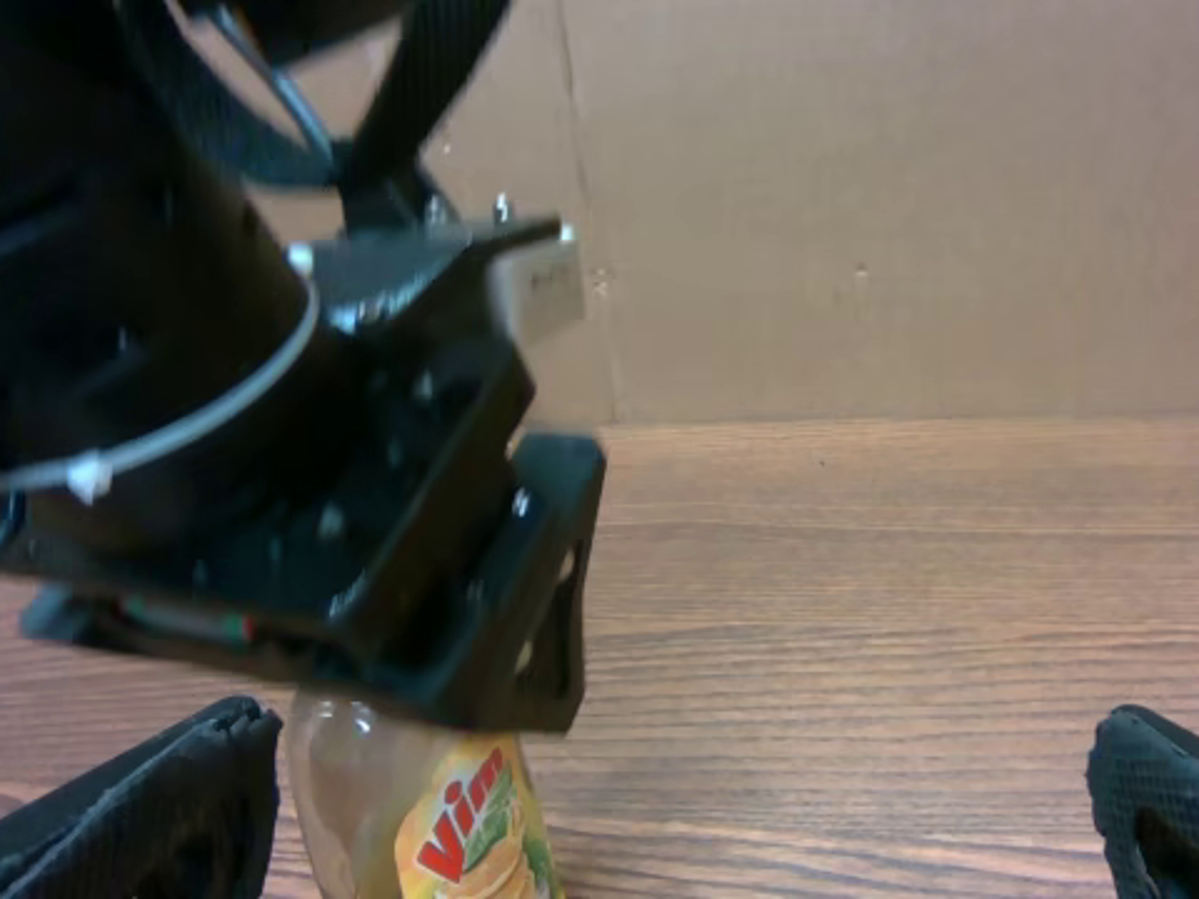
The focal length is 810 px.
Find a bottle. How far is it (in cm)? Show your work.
Pixel: (415, 790)
Endpoints: (296, 795), (533, 795)
Span in the image = 533 - 296 = 237 px
Actual span ~ 6.0 cm
Depth = focal length * actual span / span in the image = 810 * 6.0 / 237 = 20.5 cm
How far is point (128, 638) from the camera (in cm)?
16.0
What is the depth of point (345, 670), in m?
0.134
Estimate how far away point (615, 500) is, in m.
0.543
